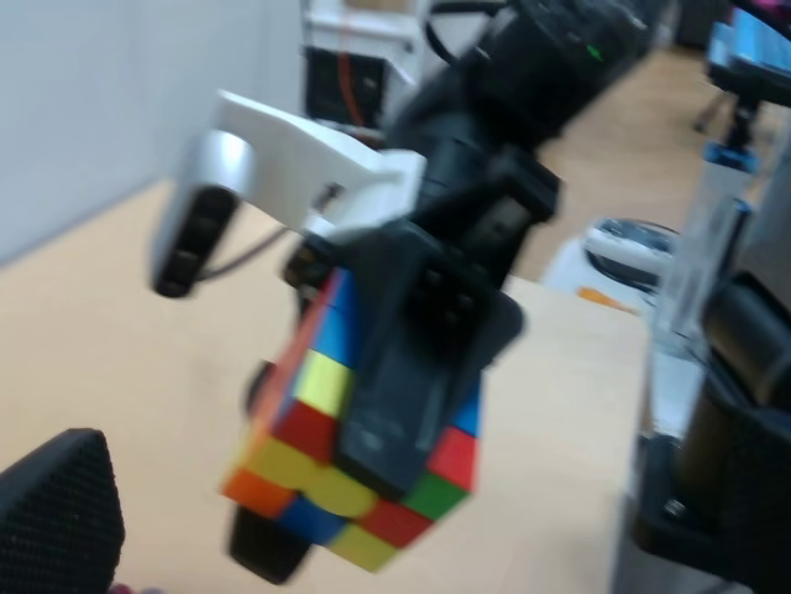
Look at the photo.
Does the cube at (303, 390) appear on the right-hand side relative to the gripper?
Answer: no
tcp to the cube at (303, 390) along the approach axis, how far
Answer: 2.3 inches
